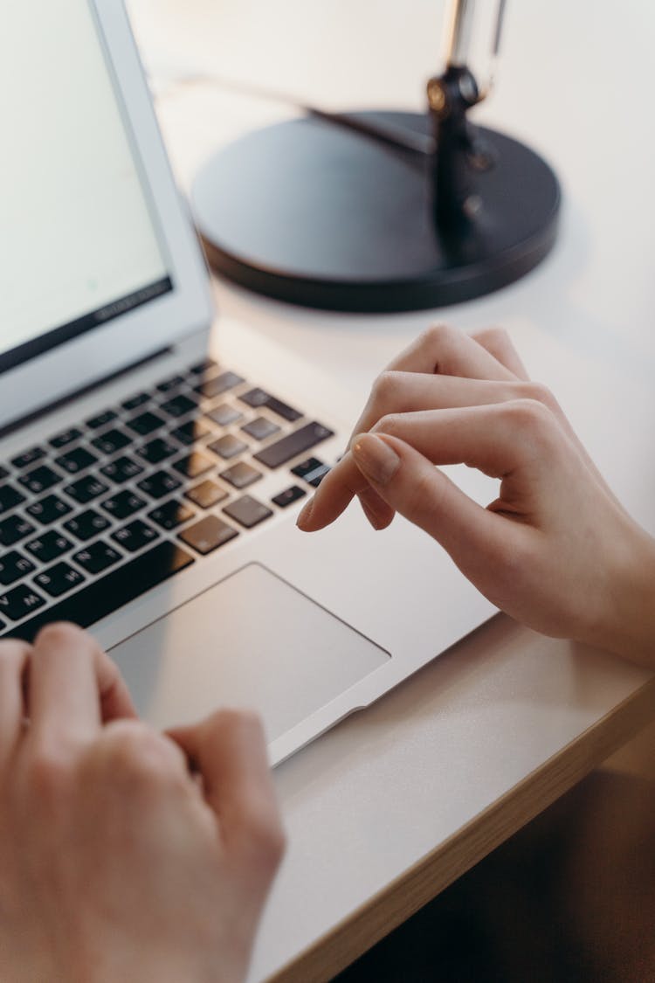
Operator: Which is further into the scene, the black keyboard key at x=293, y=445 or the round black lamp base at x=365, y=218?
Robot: The round black lamp base
